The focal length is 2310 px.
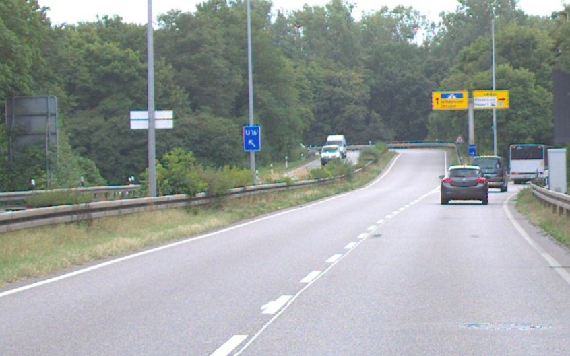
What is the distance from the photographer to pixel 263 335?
20.1m

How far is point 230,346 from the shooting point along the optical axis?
19195 mm

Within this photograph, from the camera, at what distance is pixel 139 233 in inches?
1663

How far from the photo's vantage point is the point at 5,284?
90.8 ft
